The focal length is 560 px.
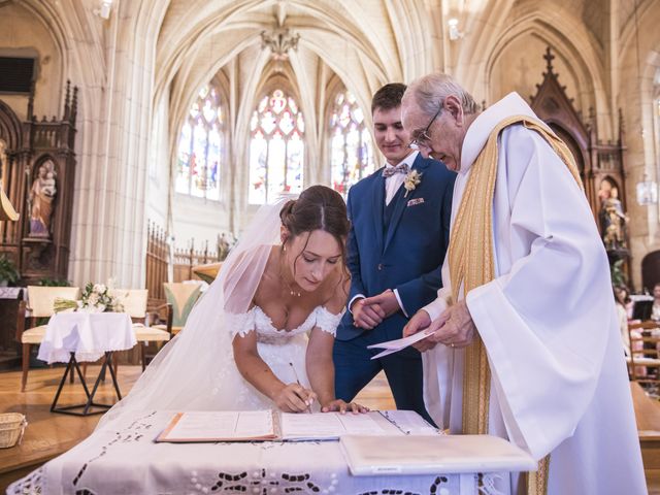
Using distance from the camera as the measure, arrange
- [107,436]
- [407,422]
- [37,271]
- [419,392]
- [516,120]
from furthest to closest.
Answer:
1. [37,271]
2. [419,392]
3. [516,120]
4. [407,422]
5. [107,436]

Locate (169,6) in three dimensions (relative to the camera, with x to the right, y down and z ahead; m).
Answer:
(-3.97, -5.96, 13.83)

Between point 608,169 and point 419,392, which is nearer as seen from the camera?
point 419,392

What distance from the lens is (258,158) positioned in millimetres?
21641

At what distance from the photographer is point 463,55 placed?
1124cm

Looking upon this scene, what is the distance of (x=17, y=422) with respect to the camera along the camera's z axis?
11.4ft

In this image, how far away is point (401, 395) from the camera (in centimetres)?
232

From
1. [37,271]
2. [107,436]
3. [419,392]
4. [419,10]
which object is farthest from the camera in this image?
[419,10]

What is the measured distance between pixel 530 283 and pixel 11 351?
32.6 ft

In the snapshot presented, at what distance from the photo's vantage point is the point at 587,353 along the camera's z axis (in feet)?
4.73

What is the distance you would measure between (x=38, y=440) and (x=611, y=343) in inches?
145

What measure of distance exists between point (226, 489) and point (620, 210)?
40.9ft

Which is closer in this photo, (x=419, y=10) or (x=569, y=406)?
(x=569, y=406)

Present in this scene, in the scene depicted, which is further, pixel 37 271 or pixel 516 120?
pixel 37 271

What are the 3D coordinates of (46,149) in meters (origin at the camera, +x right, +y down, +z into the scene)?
(-5.27, -1.83, 10.41)

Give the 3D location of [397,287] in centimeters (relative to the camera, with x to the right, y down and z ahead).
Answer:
(27, 16, 225)

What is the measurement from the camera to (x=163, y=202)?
17891 mm

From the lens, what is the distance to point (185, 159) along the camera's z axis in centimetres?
1956

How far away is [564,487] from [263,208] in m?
1.71

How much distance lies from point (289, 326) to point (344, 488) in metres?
1.41

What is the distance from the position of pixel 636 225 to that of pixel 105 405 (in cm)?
1141

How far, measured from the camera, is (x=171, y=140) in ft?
59.1

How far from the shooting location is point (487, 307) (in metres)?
1.50
